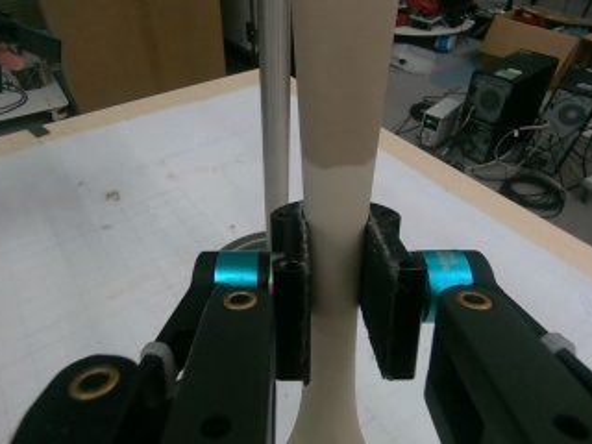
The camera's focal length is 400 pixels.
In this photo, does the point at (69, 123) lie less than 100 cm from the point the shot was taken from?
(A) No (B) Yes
(B)

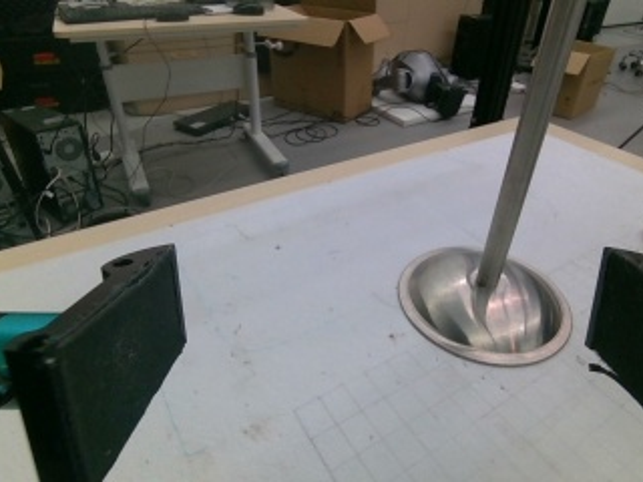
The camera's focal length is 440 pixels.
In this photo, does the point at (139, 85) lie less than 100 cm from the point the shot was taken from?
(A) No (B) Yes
(A)

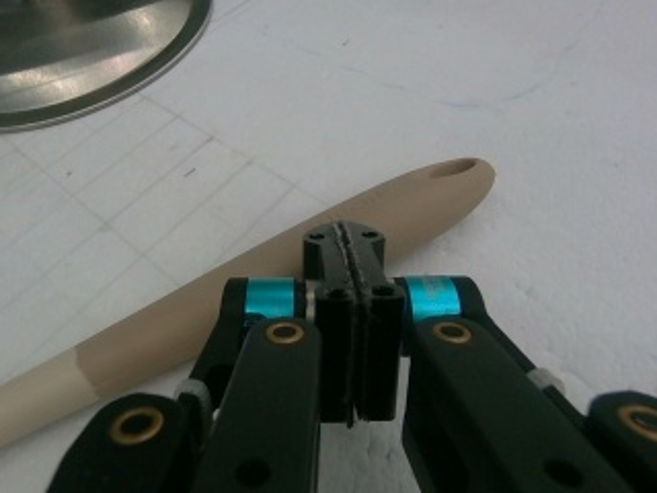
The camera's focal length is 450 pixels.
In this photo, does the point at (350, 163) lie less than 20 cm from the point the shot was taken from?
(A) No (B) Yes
(B)

